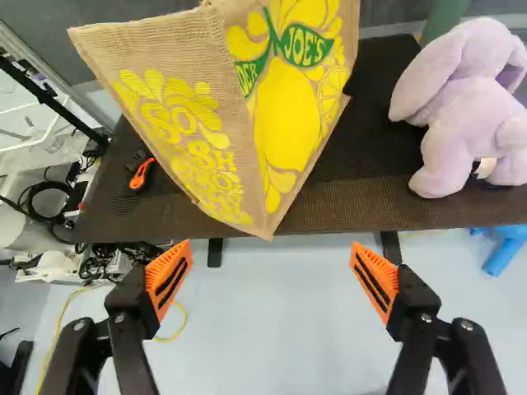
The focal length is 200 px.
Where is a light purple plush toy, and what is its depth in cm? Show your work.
Pixel: (456, 88)
Edges: (457, 25), (457, 190)
Apparent size = 190 - 25 = 165 px
True size ≈ 26.7 cm
Distance from the camera = focal length × true size / apparent size = 200 × 26.7 / 165 = 32.4 cm
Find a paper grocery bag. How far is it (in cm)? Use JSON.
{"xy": [227, 85], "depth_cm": 17.6}
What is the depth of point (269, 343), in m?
0.829
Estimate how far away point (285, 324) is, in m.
0.848
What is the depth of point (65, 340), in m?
0.092
